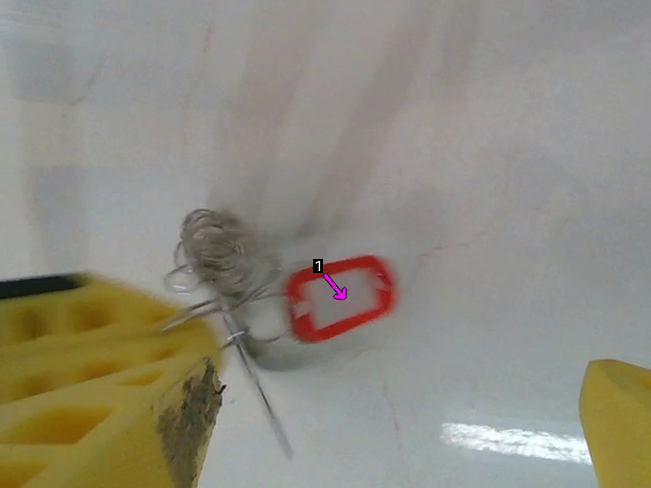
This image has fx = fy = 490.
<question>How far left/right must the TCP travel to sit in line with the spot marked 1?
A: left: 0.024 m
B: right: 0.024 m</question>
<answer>A</answer>
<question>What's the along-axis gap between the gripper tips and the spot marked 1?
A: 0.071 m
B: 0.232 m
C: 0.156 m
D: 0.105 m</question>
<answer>D</answer>
